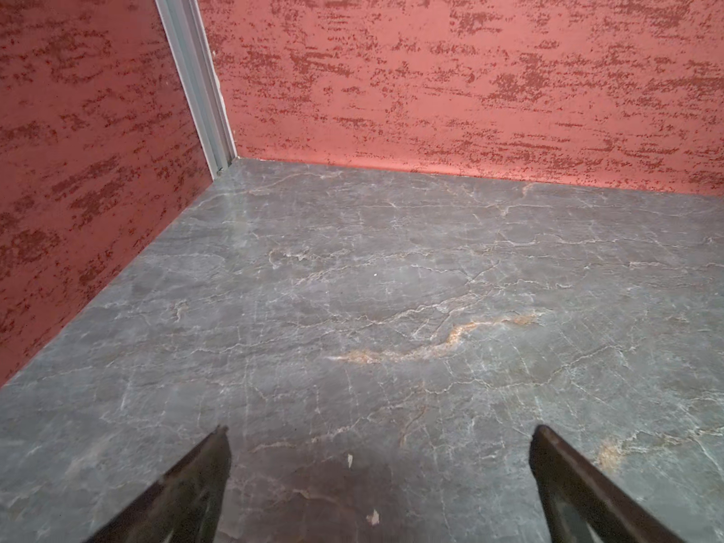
How far away does the point at (141, 171) sit from the point where this was shot? Answer: Approx. 37.9 centimeters
Which sits in front relative to the camera, the point at (287, 483) or the point at (412, 240)? Answer: The point at (287, 483)
how much deeper in the frame is the point at (170, 84) than the point at (486, 472) Answer: Approx. 23.8 centimeters
Depth to the point at (174, 411), please. Answer: Approx. 20.3 centimeters
